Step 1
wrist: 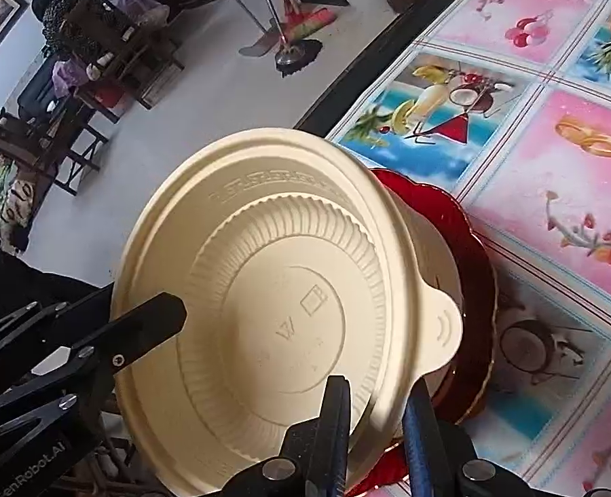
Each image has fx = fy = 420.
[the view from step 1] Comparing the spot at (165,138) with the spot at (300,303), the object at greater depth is the spot at (165,138).
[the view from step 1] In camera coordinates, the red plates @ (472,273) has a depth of 20.2cm.
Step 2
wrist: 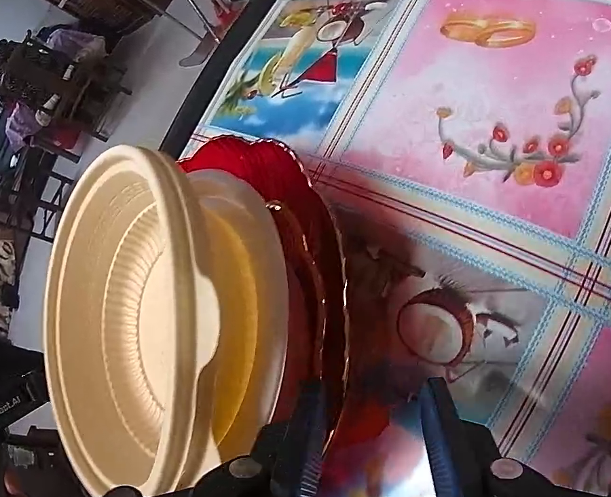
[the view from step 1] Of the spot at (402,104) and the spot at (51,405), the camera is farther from the spot at (402,104).
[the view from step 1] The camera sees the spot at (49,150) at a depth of 287.7cm.
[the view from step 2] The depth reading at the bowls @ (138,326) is 21.3cm.
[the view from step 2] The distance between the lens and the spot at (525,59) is 16.4cm.
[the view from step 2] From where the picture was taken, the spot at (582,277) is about 12.6cm away.
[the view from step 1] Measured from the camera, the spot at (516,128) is 27.2cm away.
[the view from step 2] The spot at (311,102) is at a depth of 24.5cm.
